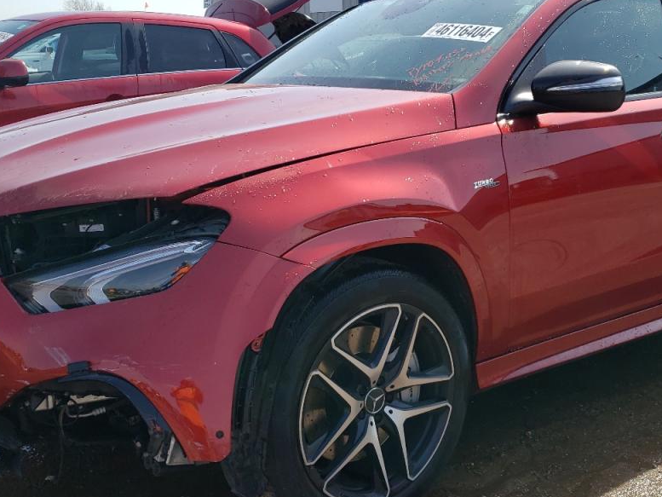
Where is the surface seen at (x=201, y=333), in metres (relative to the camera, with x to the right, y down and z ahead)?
(-0.32, 0.21, 2.10)

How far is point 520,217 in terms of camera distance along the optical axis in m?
2.70

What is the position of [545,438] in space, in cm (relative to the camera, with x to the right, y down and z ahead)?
(82, 72, 312)

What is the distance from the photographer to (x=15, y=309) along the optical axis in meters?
2.14

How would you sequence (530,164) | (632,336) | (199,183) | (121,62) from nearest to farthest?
(199,183) → (530,164) → (632,336) → (121,62)

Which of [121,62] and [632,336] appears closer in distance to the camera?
[632,336]

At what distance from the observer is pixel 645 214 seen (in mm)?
3073

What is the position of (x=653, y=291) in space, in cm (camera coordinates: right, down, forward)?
(129, 17, 325)

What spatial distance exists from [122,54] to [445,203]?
4.68 m

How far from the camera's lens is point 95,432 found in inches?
89.3

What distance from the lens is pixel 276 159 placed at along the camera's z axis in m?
2.31

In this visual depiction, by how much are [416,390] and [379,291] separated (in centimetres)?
43

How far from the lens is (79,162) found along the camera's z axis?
2.32 metres

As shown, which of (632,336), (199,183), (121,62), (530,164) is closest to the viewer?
(199,183)

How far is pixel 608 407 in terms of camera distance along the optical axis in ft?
11.0

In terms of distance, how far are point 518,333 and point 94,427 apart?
1407mm

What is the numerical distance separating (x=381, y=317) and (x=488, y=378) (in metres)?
0.56

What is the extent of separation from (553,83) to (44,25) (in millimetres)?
4841

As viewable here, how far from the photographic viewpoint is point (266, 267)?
7.07 ft

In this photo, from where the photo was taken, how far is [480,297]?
2658 millimetres

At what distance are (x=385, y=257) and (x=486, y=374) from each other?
0.61 metres

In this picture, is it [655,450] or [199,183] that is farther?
[655,450]

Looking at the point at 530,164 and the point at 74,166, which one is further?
the point at 530,164
